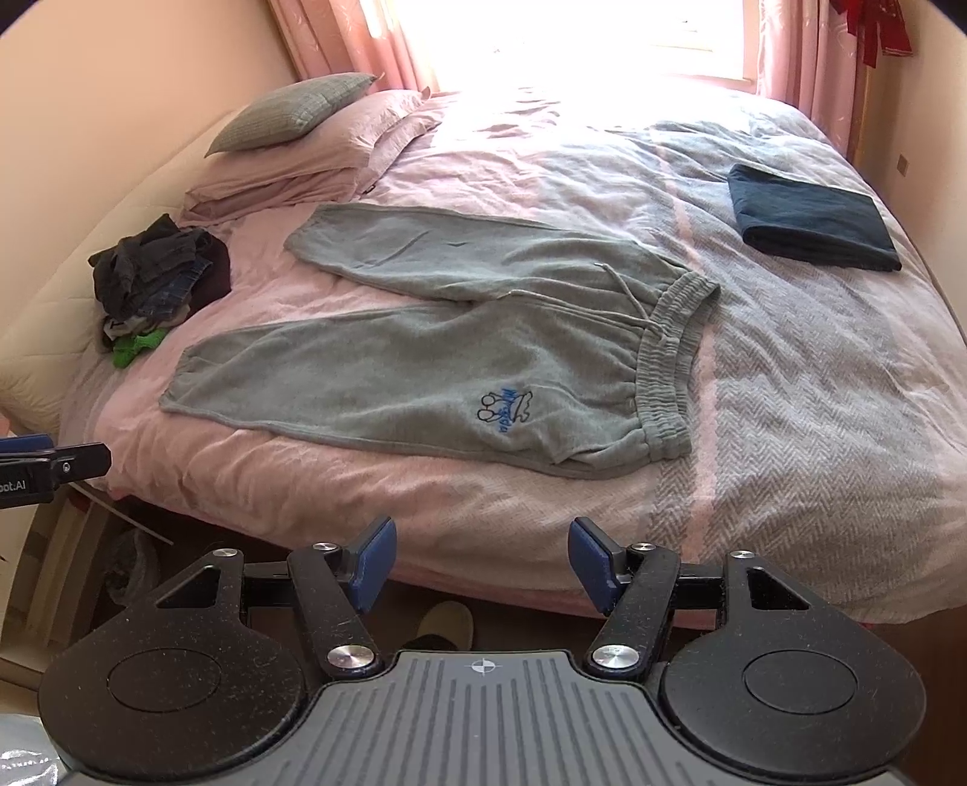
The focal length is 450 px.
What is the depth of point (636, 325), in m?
0.534
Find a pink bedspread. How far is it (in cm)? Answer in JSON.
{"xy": [642, 170], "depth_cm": 80.3}
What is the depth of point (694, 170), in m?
0.785
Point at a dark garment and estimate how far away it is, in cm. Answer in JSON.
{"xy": [821, 225], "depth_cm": 57.5}
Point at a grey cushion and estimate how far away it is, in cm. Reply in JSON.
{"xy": [287, 113], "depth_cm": 87.7}
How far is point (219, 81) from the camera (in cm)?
131.5
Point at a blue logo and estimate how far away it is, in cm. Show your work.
Pixel: (505, 407)
Edge pixels: (482, 406), (529, 414)
Size in pixels = sqrt((529 - 482)^2 + (414 - 406)^2) = 48 px
Real size: about 5.6 cm
Depth = focal length * real size / size in pixels = 450 * 5.6 / 48 = 52.5 cm
